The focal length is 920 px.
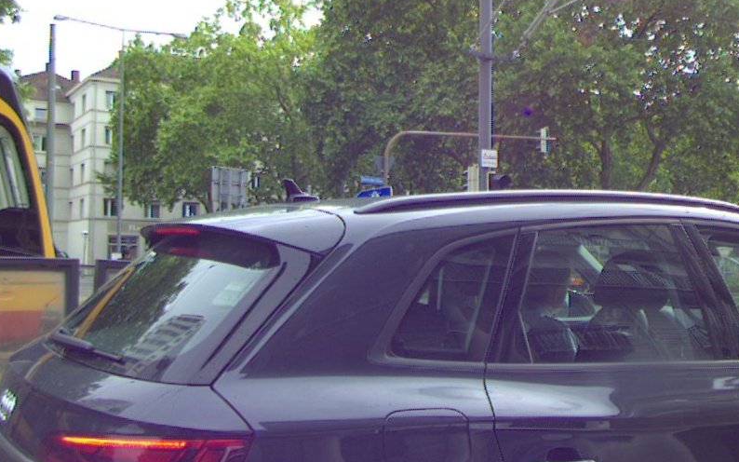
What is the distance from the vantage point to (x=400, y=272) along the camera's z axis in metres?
2.35

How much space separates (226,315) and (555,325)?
72.8 inches

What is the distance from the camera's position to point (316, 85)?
44449 mm

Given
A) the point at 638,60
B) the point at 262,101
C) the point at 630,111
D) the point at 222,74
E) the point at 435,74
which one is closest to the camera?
the point at 638,60

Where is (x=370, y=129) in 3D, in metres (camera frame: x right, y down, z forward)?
(0.17, -5.58, 52.73)

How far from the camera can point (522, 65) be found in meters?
37.1

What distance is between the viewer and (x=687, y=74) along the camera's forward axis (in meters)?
36.6

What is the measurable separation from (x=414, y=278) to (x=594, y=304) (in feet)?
3.41

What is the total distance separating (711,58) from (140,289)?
37.2 metres

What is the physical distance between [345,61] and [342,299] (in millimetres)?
45703

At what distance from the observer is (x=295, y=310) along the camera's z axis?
217 cm

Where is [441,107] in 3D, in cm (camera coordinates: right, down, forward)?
(334, -542, 4199)

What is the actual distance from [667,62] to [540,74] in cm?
728

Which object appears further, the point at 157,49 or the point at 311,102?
the point at 157,49

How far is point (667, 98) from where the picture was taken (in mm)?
36279

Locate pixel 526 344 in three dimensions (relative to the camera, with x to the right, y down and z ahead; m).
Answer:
(0.62, 0.43, 3.59)

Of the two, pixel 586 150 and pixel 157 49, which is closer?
pixel 586 150

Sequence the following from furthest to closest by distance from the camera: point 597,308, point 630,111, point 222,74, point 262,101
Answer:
1. point 262,101
2. point 222,74
3. point 630,111
4. point 597,308

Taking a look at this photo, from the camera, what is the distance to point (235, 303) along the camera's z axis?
7.36ft

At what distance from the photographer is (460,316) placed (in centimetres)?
240

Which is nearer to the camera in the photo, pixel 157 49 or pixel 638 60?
pixel 638 60

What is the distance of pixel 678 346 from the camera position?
281cm

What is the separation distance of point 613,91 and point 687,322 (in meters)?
34.1
